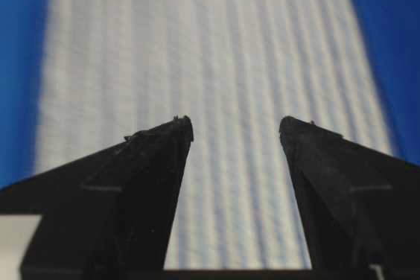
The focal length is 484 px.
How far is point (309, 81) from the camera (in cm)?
40.4
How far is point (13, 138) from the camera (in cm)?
38.3
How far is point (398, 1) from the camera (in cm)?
44.7
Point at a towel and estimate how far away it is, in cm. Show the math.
Pixel: (202, 56)
Edges: (41, 95), (377, 95)
Span in the image = 377 - 41 = 336 px
True span ≈ 27.8 cm
Depth = focal length × true span / span in the image = 484 × 27.8 / 336 = 40.0 cm
